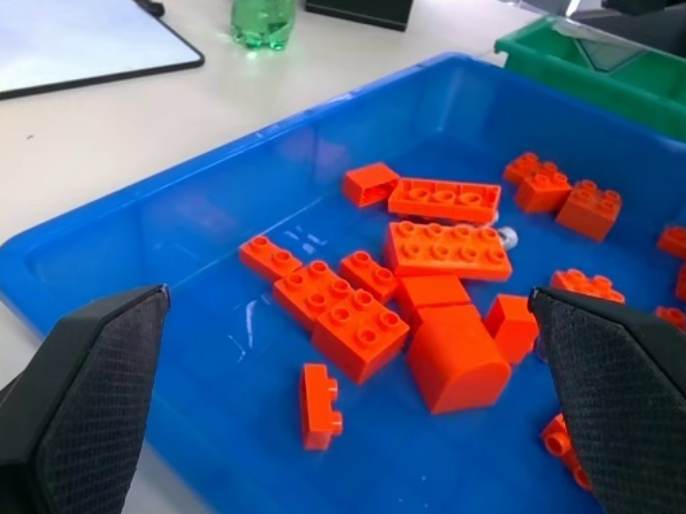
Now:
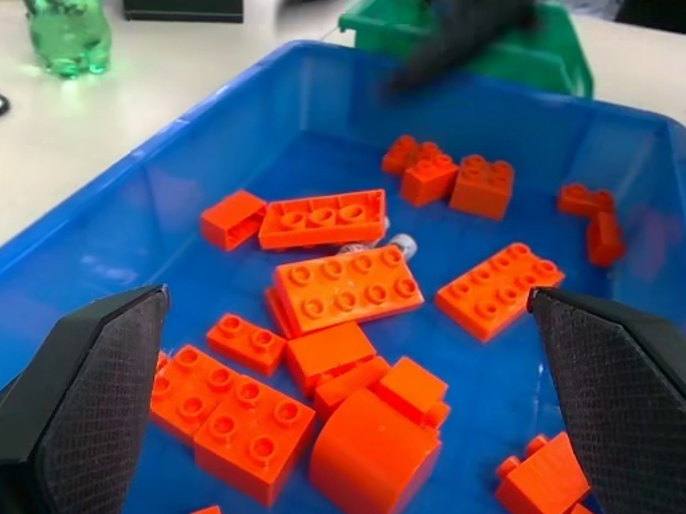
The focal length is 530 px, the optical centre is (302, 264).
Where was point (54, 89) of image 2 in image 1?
[239, 55]
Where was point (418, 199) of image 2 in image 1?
[529, 205]
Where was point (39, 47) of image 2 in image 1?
[235, 20]
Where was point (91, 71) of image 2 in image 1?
[271, 47]
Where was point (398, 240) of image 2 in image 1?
[502, 230]
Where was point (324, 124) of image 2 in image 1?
[460, 128]
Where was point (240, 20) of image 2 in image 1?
[403, 29]
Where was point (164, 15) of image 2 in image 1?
[338, 13]
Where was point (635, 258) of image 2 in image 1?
out of view
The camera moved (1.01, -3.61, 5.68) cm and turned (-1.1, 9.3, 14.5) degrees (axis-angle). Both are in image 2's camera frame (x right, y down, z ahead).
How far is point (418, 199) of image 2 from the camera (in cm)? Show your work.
In image 1: (529, 205)
Lens distortion: small
Without the rotation = (529, 205) rotated by (1.1, -9.3, -14.5) degrees = (413, 156)
Shift in y = 156 - 199 = -43 px
Pixels from centre = 156 - 264 = -108 px
Depth = (focal length * move down - pixels from centre * move ahead) / shift = (530 * (-3.61) - (-108) * 5.68) / (-43) = (-1913.3 - (-613.44)) / (-43) = -1299.86 / (-43) = 30.2 cm
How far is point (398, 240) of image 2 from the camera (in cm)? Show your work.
In image 1: (502, 230)
Lens distortion: small
Without the rotation = (502, 230) rotated by (1.1, -9.3, -14.5) degrees = (395, 185)
Shift in y = 185 - 240 = -55 px
Pixels from centre = 185 - 264 = -79 px
Depth = (focal length * move down - pixels from centre * move ahead) / shift = (530 * (-3.61) - (-79) * 5.68) / (-55) = (-1913.3 - (-448.72)) / (-55) = -1464.58 / (-55) = 26.6 cm
